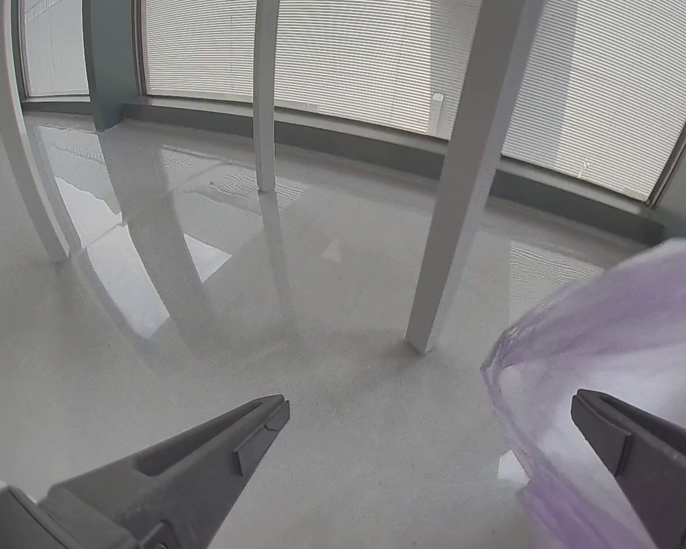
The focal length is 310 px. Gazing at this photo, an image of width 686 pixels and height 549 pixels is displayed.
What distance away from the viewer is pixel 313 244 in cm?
40.4

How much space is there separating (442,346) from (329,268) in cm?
16.1

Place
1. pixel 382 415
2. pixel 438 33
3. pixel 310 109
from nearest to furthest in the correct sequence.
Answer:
pixel 382 415 → pixel 438 33 → pixel 310 109

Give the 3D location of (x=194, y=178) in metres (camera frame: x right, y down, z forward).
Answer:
(-0.280, -0.168, 0.539)

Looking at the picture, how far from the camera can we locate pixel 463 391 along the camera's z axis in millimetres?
248

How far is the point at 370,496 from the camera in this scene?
19.2cm

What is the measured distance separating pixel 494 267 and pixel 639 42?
496 mm

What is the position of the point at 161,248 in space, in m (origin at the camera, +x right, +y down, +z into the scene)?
(-0.243, -0.030, 0.390)

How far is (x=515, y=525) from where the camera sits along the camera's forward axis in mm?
162

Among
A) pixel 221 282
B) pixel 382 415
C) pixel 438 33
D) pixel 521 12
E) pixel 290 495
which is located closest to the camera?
pixel 521 12

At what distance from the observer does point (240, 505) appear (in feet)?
0.625

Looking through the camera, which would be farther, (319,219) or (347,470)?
(319,219)

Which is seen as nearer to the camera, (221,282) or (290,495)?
(290,495)

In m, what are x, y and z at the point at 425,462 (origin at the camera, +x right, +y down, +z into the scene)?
(0.056, 0.144, 0.207)

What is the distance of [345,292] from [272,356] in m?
0.104

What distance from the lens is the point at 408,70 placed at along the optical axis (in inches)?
19.91

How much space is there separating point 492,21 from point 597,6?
1.627ft

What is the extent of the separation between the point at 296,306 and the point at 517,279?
10.89 inches

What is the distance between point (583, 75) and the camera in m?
0.357

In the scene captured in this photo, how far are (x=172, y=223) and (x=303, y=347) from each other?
0.960 feet

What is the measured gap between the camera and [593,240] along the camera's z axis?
42.6cm

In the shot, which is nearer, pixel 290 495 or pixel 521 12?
pixel 521 12

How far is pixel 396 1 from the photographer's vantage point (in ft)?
1.415
